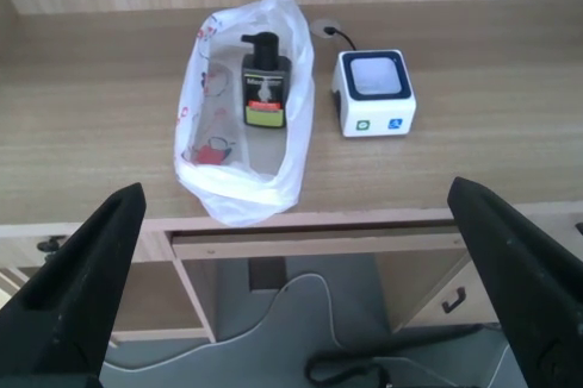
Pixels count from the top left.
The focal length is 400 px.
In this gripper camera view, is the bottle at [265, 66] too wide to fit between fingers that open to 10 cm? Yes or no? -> no
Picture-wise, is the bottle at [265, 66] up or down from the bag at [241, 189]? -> up
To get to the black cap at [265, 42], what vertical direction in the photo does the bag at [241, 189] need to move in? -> up
